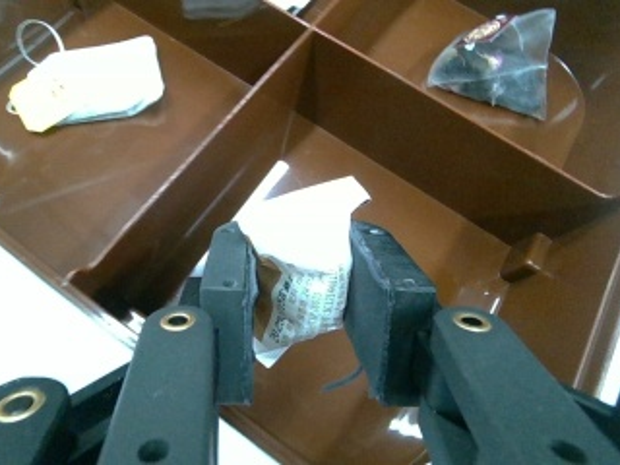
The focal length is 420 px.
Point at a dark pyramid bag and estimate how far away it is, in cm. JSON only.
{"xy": [506, 62], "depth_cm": 19.4}
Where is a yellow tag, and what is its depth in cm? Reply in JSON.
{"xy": [43, 105], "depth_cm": 18.3}
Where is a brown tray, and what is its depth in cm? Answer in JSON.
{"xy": [394, 132], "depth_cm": 17.2}
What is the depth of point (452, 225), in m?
0.184
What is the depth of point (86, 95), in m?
0.185
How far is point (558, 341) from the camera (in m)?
0.127
